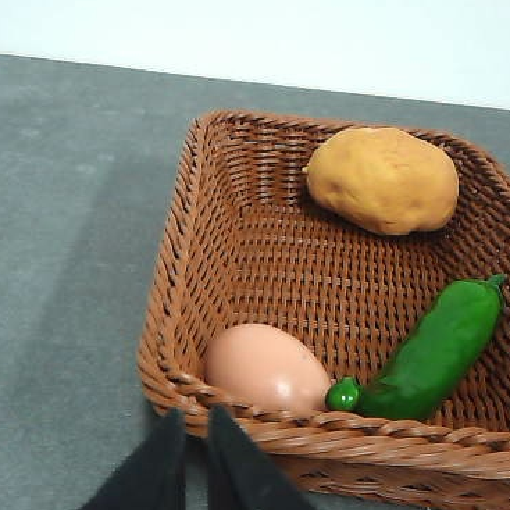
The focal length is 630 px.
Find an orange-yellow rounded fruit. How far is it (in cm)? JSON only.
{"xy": [381, 181], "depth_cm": 37.1}
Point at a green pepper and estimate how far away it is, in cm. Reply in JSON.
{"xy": [432, 346], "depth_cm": 27.7}
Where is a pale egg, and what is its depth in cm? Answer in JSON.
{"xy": [268, 370], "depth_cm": 24.0}
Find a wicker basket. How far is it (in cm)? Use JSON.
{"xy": [200, 206], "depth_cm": 32.7}
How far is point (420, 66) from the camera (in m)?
0.69
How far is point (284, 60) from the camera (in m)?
0.69
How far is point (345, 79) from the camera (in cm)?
70.4
